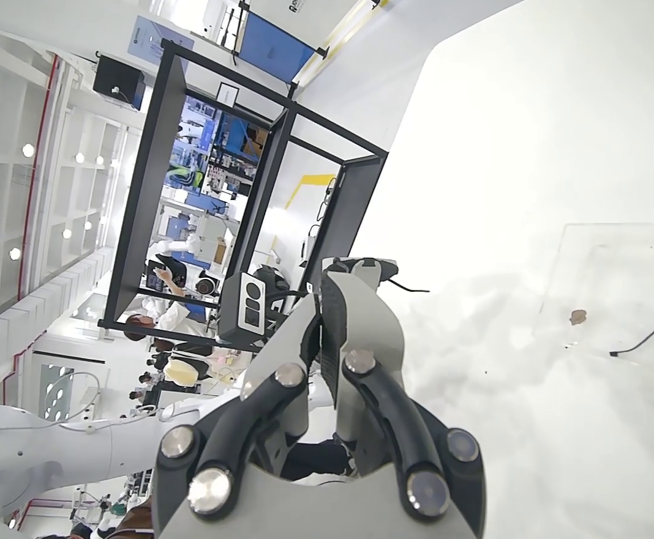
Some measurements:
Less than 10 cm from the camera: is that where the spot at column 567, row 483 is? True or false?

false

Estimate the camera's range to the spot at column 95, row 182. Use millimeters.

Depth: 4890 mm.

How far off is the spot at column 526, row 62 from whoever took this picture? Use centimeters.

Looks like 35.4 cm.

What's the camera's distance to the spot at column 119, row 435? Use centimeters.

Looks like 44.0 cm.

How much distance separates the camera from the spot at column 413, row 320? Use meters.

About 0.403 m from the camera.

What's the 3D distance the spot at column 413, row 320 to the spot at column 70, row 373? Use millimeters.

Around 5519 mm, point to point.

